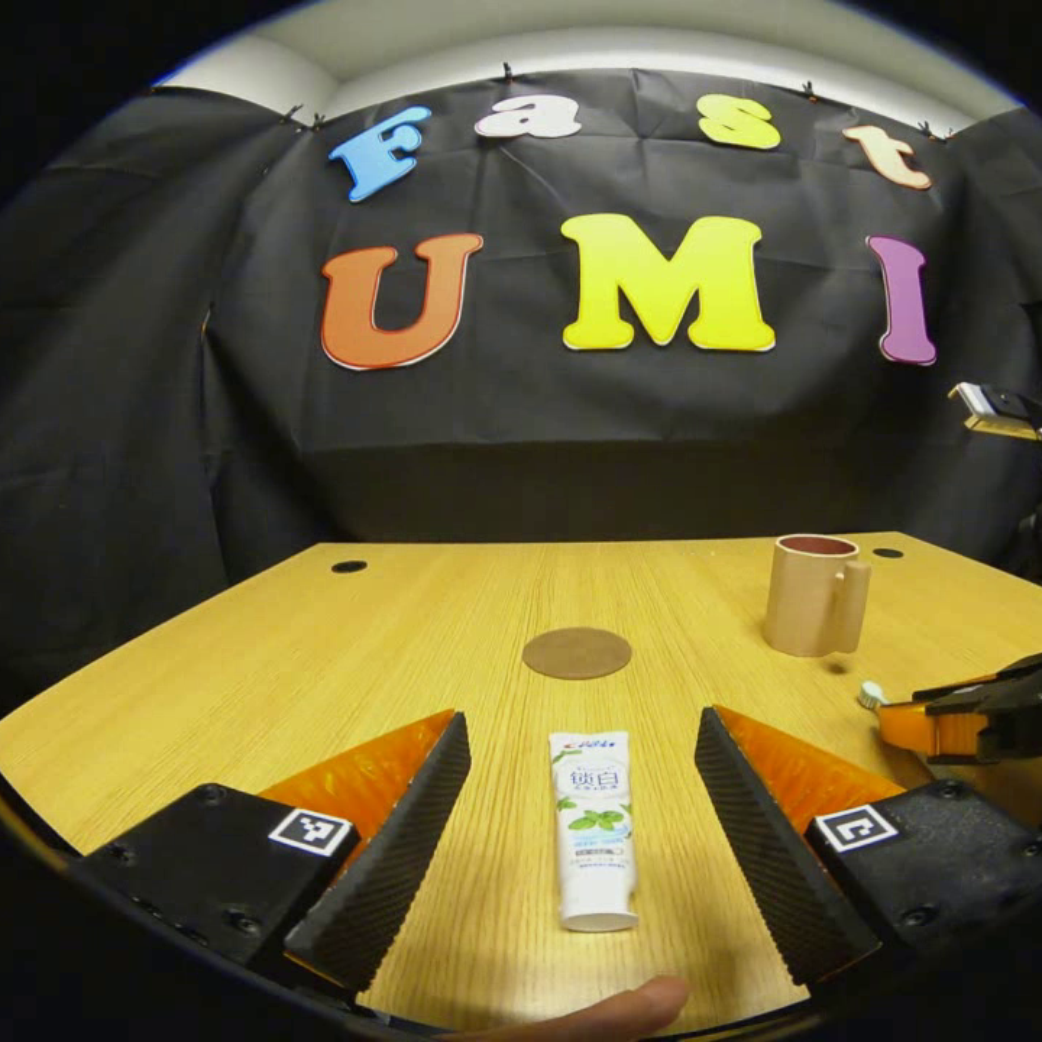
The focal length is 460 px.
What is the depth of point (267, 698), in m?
0.268
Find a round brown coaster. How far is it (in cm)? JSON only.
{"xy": [575, 653], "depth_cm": 37.5}
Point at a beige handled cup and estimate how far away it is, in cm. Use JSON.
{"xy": [819, 576], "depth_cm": 33.1}
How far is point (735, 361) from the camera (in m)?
0.684
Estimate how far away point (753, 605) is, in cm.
47.2
